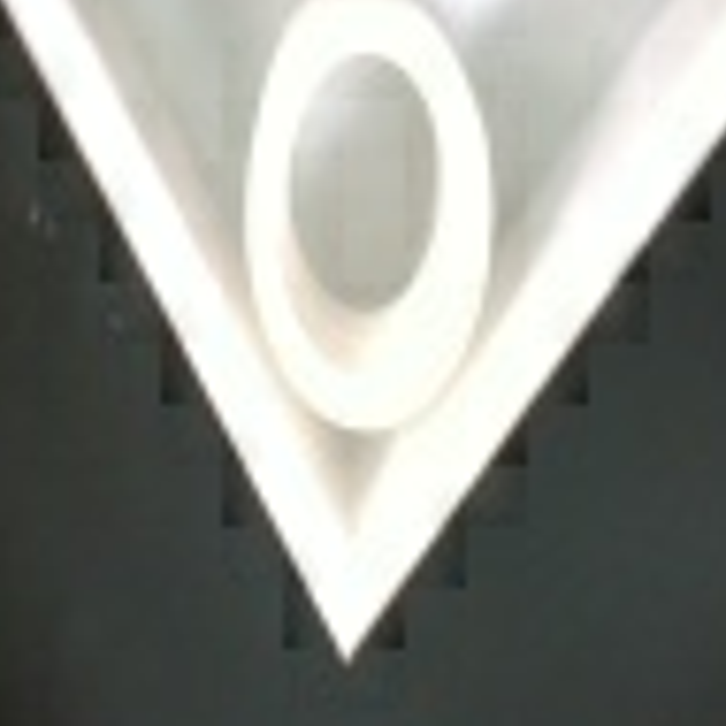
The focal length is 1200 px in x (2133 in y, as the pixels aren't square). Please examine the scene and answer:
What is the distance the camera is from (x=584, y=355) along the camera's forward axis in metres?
0.191

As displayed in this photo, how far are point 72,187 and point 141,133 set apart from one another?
4.1 centimetres

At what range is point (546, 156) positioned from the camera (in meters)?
0.179

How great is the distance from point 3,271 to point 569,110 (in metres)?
0.087

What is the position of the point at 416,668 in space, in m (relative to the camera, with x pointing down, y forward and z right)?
(0.028, 0.198, 0.009)

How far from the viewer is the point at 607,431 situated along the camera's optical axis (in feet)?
0.633

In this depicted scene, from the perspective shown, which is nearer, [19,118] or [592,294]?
[592,294]

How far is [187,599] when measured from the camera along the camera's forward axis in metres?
0.194

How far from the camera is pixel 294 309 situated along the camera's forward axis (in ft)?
0.498

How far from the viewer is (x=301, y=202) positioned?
0.596ft

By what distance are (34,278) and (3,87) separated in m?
0.017

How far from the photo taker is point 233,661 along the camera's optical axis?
0.196 metres

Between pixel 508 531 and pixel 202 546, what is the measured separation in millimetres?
49

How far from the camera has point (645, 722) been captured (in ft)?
0.658

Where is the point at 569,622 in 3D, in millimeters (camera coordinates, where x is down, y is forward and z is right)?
(24, 198, 34)

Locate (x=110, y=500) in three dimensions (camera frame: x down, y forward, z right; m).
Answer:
(0.012, 0.191, -0.040)

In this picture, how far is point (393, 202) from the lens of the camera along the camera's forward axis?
18.2 centimetres

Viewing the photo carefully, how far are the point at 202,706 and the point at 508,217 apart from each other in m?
0.067
